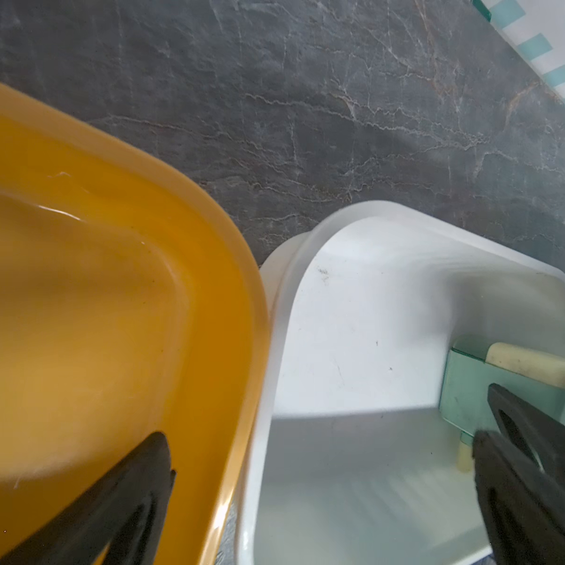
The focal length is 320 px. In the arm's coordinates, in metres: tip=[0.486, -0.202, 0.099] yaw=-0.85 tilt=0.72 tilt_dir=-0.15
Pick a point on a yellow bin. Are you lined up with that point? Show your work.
Yellow bin: at (64, 310)
Going straight down, the gripper lands at: (231, 377)
Offset right in the picture ≈ -0.066 m
Offset up in the picture ≈ 0.037 m
Picture right, in the arm's axes = (cos(yaw), sin(yaw)) = (cos(-0.85), sin(-0.85)) = (0.660, -0.751)
Picture up, in the arm's axes = (-sin(yaw), cos(yaw)) = (0.751, 0.660)
Move = offset right × picture right + offset up × picture up = -0.066 × (0.660, -0.751) + 0.037 × (0.751, 0.660) = (-0.016, 0.074) m
Target = tip + move = (0.486, -0.202) + (-0.016, 0.074) = (0.470, -0.128) m
Distance to move = √((-0.016)² + 0.074²) = 0.076 m
Lined up (within 0.02 m)? 0.076 ≥ 0.02, so no
